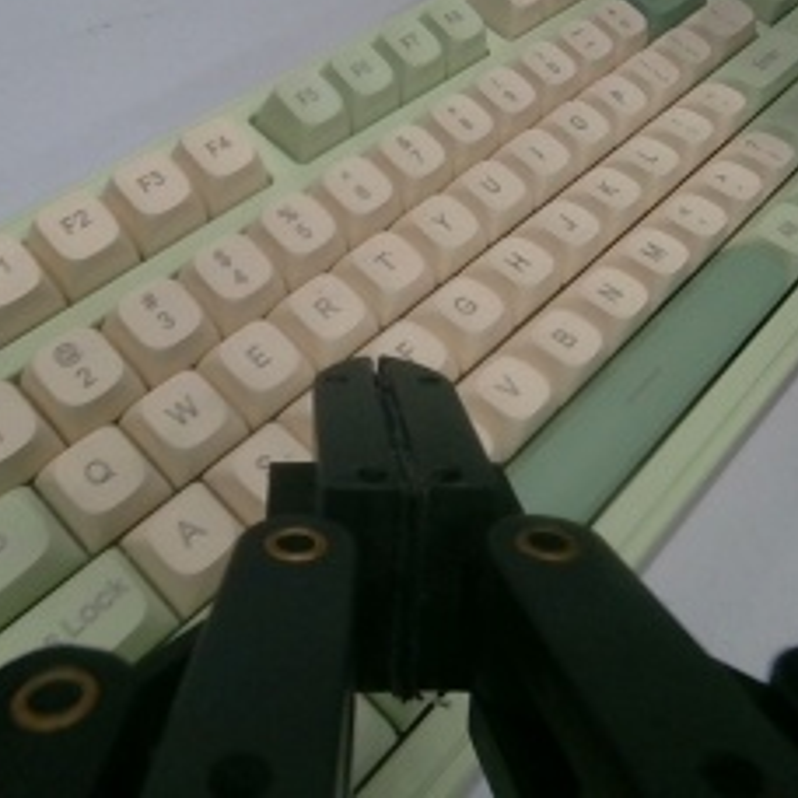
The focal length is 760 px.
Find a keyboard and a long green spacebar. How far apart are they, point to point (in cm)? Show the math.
Keyboard: at (575, 194), depth: about 18.6 cm
Long green spacebar: at (568, 470), depth: about 14.4 cm
Difference across the image: about 6.5 cm
Depth difference = 18.6 - 14.4 = 4.2 cm
Straight-line distance = sqrt(difference across the image^2 + depth difference^2) = sqrt(6.5^2 + 4.2^2) = 7.7 cm
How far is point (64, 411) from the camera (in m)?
0.138
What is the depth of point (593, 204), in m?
0.185
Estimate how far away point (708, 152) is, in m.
0.204
